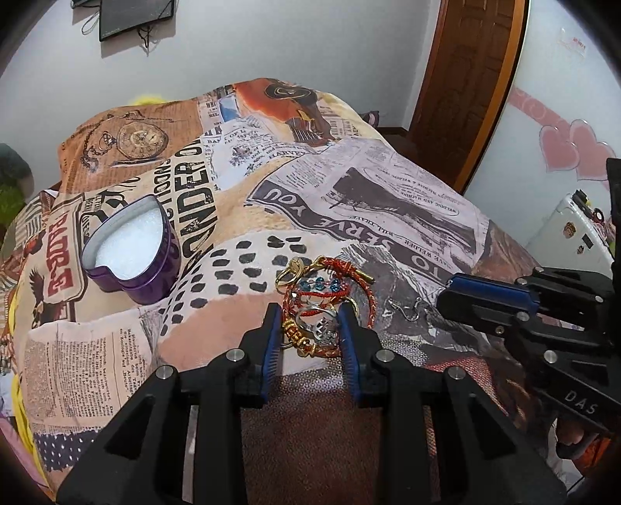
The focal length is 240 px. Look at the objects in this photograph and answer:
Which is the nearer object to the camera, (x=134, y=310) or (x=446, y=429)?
(x=446, y=429)

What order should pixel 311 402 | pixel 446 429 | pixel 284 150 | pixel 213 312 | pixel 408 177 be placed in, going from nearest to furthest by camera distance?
pixel 446 429 < pixel 311 402 < pixel 213 312 < pixel 284 150 < pixel 408 177

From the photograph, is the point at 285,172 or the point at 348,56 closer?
the point at 285,172

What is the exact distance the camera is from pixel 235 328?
12.1 cm

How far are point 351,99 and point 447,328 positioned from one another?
1849 mm

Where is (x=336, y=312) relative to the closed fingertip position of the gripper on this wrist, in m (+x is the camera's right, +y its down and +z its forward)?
(0.015, 0.001, 0.002)

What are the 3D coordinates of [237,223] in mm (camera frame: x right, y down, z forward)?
(-57, -20, 177)

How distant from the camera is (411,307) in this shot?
134mm

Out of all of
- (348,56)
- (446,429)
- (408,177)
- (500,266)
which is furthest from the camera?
(348,56)

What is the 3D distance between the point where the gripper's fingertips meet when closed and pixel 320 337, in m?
0.02

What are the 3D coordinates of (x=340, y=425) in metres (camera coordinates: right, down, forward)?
(0.013, 0.077, 0.084)

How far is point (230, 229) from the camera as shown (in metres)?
0.17

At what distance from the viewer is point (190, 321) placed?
0.12 m

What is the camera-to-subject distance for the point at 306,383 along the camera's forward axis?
10.2cm

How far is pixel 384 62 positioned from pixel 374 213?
187.2cm

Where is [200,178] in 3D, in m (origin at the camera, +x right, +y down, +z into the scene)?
(-0.129, -0.083, 0.249)

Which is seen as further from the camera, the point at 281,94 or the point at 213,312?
the point at 281,94

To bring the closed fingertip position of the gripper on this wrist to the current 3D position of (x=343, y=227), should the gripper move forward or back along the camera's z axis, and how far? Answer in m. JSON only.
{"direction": "forward", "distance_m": 0.052}

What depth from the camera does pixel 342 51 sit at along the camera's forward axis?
1.17 m

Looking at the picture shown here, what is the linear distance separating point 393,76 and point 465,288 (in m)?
2.07

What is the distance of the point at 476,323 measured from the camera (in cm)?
9.2

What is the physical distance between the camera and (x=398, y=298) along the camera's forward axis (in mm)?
139

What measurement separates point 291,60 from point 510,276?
1534mm

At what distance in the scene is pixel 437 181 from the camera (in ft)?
1.02

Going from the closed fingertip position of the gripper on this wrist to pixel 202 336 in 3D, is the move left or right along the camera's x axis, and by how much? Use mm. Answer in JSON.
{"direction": "left", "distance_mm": 59}

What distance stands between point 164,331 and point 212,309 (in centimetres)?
3.8

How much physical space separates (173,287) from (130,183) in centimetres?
24.4
